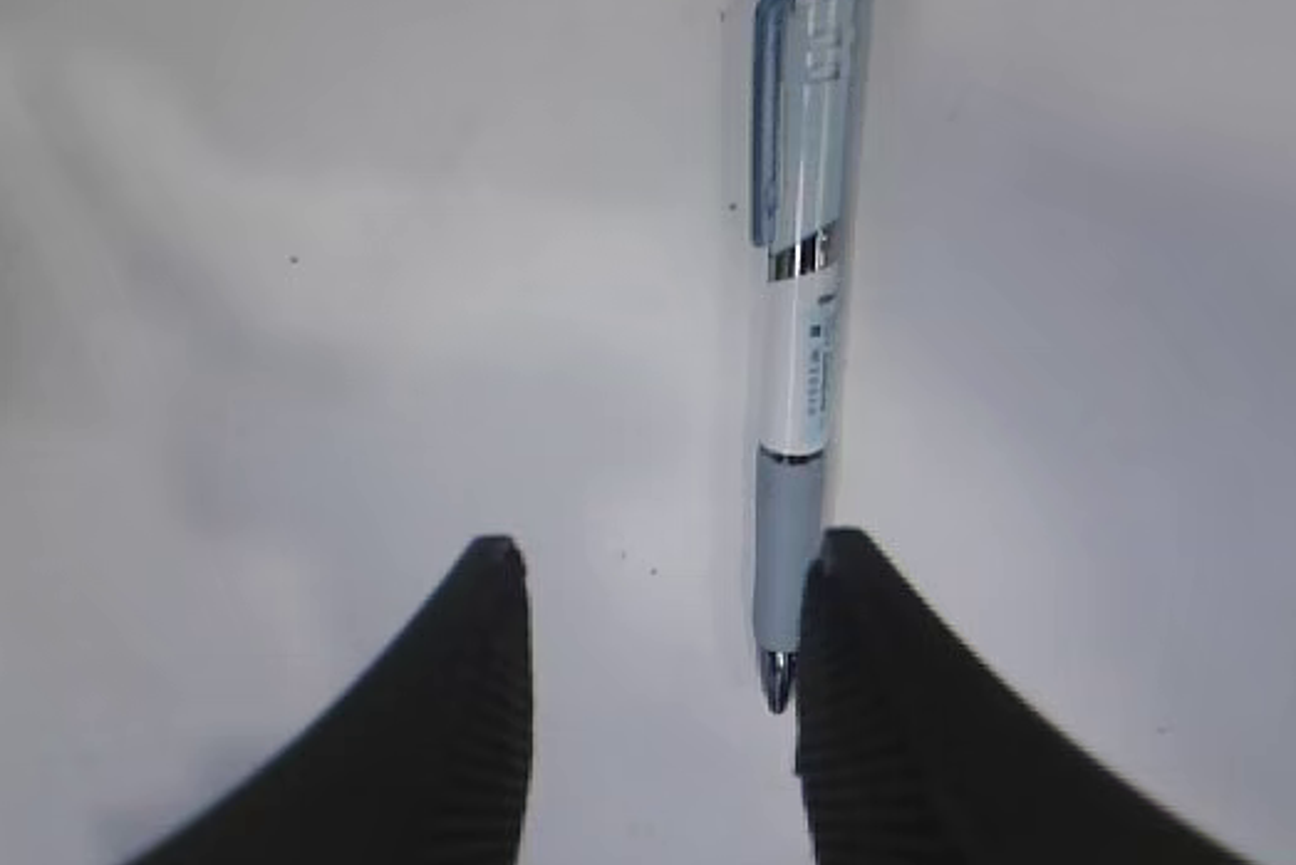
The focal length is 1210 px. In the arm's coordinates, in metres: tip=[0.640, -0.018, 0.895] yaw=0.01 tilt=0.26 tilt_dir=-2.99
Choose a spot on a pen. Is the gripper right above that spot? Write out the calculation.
Pen: at (806, 13)
Where the gripper would land: (781, 236)
Offset right in the picture ≈ 0.001 m
Offset up in the picture ≈ 0.035 m
Picture right, in the arm's axes = (cos(yaw), sin(yaw)) = (cos(0.01), sin(0.01)) = (1.000, 0.010)
Picture up, in the arm's axes = (-sin(yaw), cos(yaw)) = (-0.010, 1.000)
Move = offset right × picture right + offset up × picture up = 0.001 × (1.000, 0.010) + 0.035 × (-0.010, 1.000) = (0.001, 0.035) m
Target = tip + move = (0.640, -0.018) + (0.001, 0.035) = (0.641, 0.017) m
Distance to move = √(0.001² + 0.035²) = 0.035 m
Lined up (within 0.02 m)? 0.035 ≥ 0.02, so no
